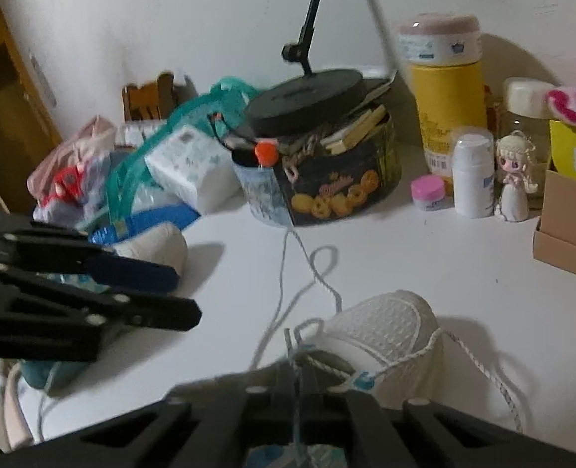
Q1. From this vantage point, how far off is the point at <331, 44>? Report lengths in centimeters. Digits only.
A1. 55.6

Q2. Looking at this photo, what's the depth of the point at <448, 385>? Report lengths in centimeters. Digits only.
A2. 24.2

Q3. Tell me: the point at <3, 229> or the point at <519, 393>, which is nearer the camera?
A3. point at <3, 229>

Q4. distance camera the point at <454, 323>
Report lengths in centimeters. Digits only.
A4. 28.6

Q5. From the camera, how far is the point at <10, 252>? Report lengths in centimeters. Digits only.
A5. 15.1

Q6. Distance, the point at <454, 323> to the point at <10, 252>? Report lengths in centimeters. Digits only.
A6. 32.0

